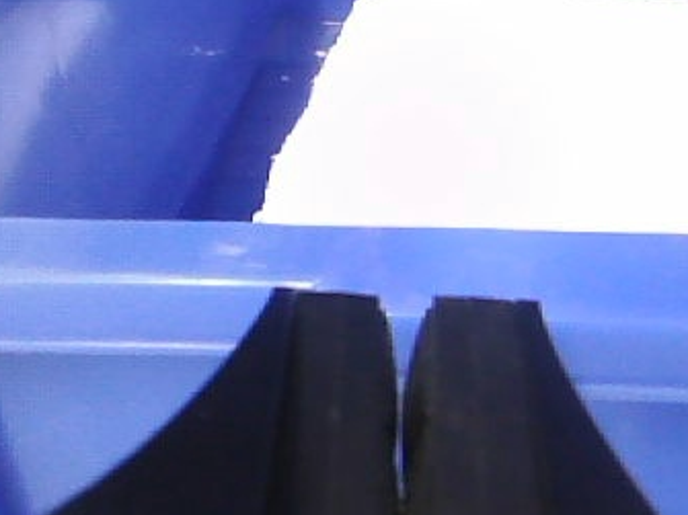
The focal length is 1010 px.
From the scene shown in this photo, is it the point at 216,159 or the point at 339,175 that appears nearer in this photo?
the point at 339,175

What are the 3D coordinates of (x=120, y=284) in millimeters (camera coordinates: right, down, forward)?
(-33, 4, 154)

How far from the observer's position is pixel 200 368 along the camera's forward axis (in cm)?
17.4

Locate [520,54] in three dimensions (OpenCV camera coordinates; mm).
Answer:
(73, -84, 413)

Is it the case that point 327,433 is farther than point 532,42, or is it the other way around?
point 532,42

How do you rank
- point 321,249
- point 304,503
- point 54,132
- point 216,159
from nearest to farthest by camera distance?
point 304,503
point 321,249
point 54,132
point 216,159

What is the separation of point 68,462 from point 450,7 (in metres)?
0.32

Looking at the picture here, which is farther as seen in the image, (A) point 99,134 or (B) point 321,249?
(A) point 99,134

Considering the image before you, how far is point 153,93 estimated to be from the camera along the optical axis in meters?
0.38

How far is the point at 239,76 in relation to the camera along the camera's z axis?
0.52 m

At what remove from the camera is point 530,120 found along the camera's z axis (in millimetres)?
370

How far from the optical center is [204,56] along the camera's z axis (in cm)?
45.2

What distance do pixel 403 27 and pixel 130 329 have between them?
1.017ft

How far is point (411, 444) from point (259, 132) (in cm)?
41.4

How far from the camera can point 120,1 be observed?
341 millimetres

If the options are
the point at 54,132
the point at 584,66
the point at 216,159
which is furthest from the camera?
the point at 216,159

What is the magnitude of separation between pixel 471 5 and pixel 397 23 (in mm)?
41

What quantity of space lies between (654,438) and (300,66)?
0.41 metres

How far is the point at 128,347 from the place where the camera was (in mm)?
159

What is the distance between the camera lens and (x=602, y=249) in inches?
6.02

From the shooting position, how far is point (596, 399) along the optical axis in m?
0.15

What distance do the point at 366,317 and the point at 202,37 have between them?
354 millimetres

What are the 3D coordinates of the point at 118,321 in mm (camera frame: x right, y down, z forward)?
(-34, 9, 156)
